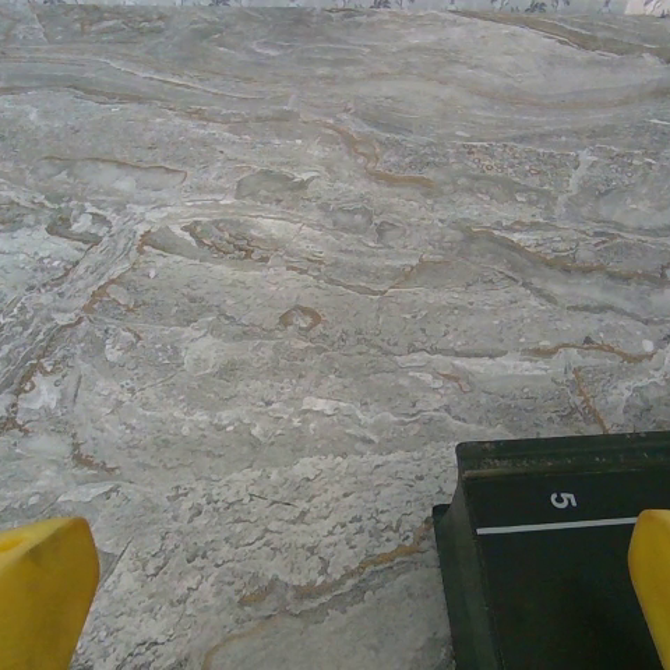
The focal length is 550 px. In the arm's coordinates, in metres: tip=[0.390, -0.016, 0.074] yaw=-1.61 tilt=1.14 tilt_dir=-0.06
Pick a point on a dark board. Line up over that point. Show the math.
Dark board: pixel (609, 531)
Spot straight below the gripper: (358, 621)
Gap right in the image ≈ 0.051 m
Gap up in the image ≈ 0.008 m
Image right, in the arm's axes = (cos(yaw), sin(yaw)) = (cos(-1.61), sin(-1.61)) = (-0.039, -0.999)
Image up, in the arm's axes = (-sin(yaw), cos(yaw)) = (0.999, -0.039)
Move = gap right × image right + gap up × image up = 0.051 × (-0.039, -0.999) + 0.008 × (0.999, -0.039) = (0.006, -0.051) m
New position = tip + move = (0.390, -0.016) + (0.006, -0.051) = (0.396, -0.067) m
Distance to move = √(0.006² + (-0.051)²) = 0.051 m
Lined up already (within 0.02 m)? 0.051 ≥ 0.02, so no
